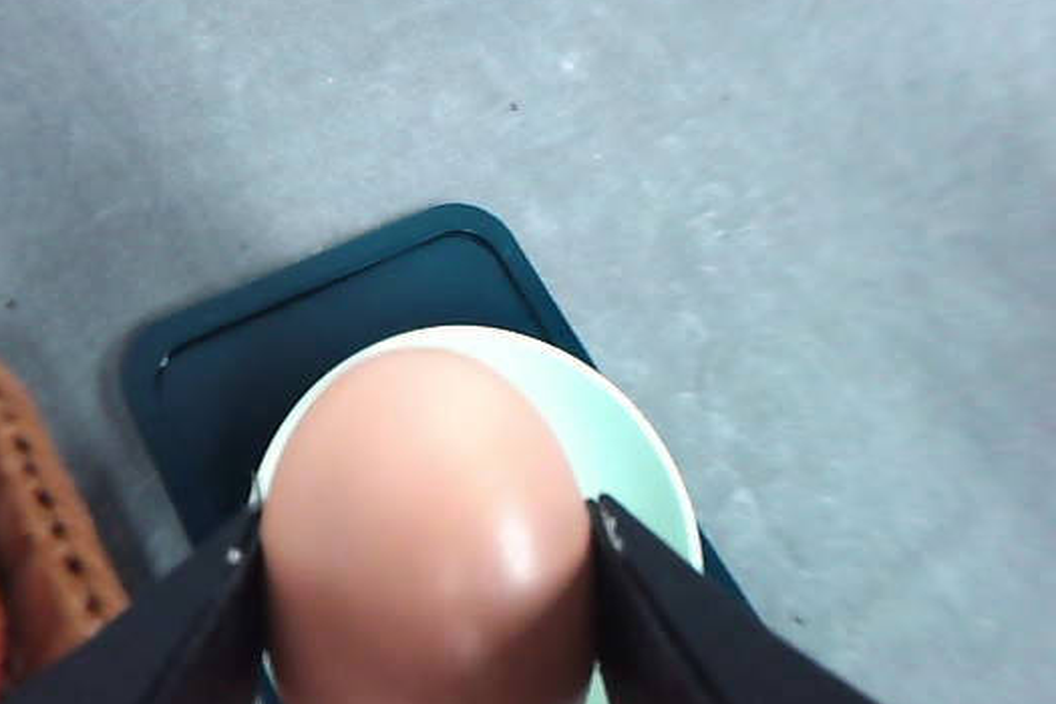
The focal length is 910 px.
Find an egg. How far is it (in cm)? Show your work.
Position in the image: (427, 525)
Endpoints: (266, 571), (590, 571)
Apparent size = 590 - 266 = 324 px
True size: about 3.9 cm
Depth = focal length * true size / apparent size = 910 * 3.9 / 324 = 11.0 cm
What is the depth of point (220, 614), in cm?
9.6
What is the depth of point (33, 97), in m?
0.373
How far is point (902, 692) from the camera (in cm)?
34.0
